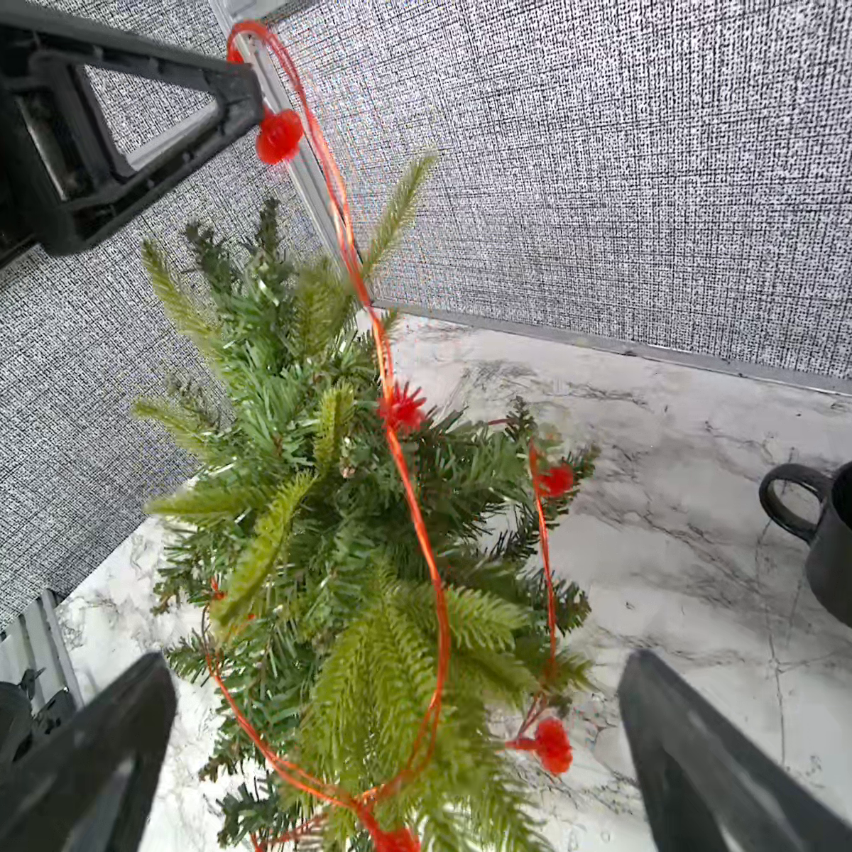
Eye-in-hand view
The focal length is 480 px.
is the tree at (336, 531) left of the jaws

yes

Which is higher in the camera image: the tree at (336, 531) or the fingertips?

the tree at (336, 531)

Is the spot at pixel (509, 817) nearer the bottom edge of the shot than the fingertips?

yes

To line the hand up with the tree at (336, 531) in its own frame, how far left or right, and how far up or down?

left by 2.8 cm, then down by 4.9 cm

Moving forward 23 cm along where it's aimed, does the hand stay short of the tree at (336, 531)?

no

